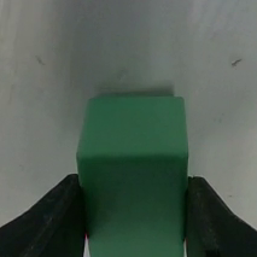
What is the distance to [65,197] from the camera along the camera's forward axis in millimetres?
124

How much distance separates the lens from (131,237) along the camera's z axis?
0.478ft

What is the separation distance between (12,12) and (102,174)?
0.05 meters

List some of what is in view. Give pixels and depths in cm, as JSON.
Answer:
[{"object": "green rectangular block", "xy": [132, 188], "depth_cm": 13.5}]

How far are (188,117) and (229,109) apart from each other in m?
0.01

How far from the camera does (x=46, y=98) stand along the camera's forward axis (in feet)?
0.49

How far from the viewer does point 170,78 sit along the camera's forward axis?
5.88 inches

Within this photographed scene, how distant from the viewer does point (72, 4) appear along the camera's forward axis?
0.432 feet

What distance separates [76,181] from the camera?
141 mm

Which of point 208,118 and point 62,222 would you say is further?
point 208,118

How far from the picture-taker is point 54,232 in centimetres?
10.3

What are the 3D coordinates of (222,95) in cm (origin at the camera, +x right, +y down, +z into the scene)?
(3.1, -1.1, 15.5)

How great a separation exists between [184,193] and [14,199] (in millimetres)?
71

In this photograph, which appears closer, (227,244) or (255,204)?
(227,244)

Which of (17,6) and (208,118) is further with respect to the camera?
(208,118)

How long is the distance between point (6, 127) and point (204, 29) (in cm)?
7.0

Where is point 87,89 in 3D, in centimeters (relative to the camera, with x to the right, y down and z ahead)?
(-1.3, -1.2, 14.9)

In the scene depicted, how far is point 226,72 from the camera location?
0.492ft
